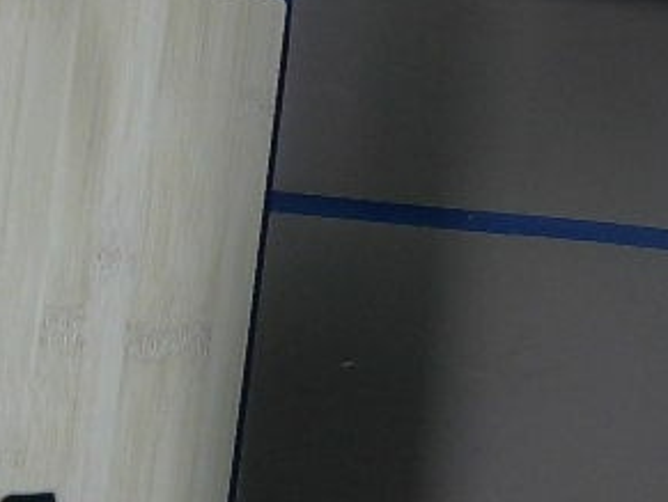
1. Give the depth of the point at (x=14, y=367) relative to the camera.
0.488 meters.
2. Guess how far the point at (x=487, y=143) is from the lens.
0.510 meters.
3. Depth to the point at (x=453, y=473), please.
0.530 meters.
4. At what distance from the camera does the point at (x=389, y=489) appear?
0.528 meters.
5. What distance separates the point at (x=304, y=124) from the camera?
0.497 meters.
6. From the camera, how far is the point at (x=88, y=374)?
0.493 meters.
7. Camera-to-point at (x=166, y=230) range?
0.487 meters.
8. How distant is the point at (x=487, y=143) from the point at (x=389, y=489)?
0.173 meters.
